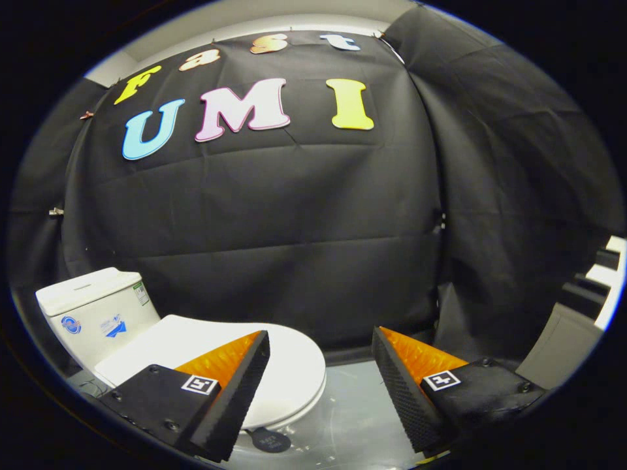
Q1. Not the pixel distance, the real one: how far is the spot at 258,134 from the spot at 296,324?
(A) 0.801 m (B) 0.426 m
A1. (A) 0.801 m

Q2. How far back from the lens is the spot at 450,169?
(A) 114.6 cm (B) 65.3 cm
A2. (B) 65.3 cm

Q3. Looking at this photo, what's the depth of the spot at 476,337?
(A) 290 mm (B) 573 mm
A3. (B) 573 mm

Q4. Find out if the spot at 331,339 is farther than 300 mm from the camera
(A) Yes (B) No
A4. (A) Yes

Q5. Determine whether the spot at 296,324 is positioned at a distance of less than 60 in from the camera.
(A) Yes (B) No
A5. (A) Yes

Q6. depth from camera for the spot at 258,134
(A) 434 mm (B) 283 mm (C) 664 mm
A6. (C) 664 mm

